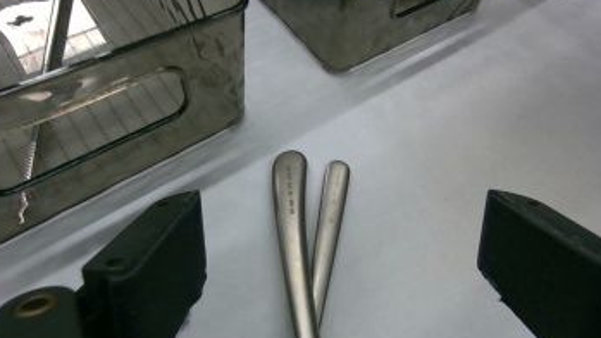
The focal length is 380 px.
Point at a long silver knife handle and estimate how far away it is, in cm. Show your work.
Pixel: (334, 188)
Edge pixels: (315, 308), (339, 160)
Size in pixels = √((339 − 315)² + (308 − 160)²) = 150 px
Real size ≈ 7.9 cm
Depth = focal length × real size ÷ size in pixels = 380 × 7.9 ÷ 150 = 20.0 cm
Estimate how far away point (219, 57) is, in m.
0.158
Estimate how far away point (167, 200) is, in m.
0.089
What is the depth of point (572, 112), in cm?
25.0
